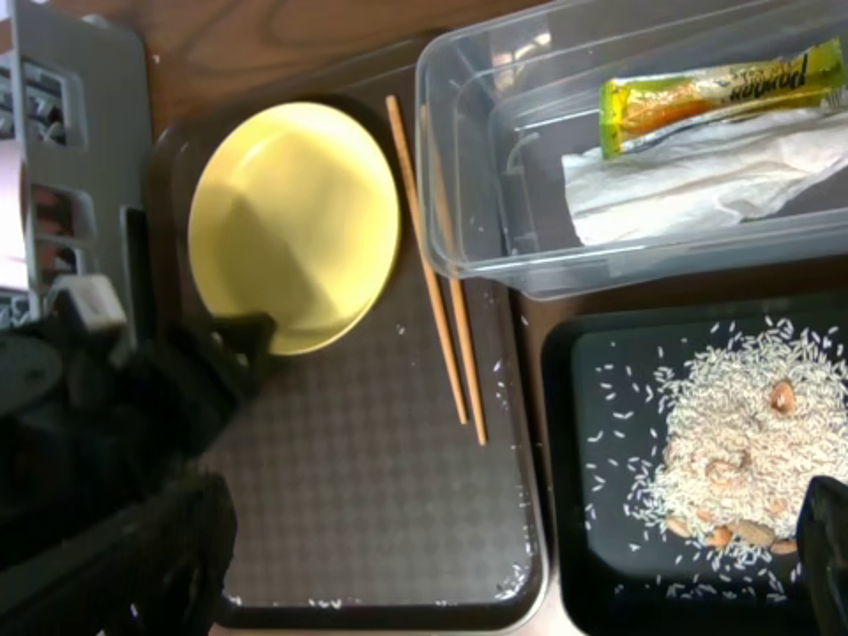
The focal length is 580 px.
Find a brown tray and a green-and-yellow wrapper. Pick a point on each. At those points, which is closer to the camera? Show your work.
Brown tray: at (391, 513), depth ≈ 40.5 cm
Green-and-yellow wrapper: at (652, 105), depth ≈ 33.1 cm
Compare the depths: 33.1 < 40.5
Answer: green-and-yellow wrapper
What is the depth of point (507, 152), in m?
0.38
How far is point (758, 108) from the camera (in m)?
0.31
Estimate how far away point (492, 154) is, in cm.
37.3
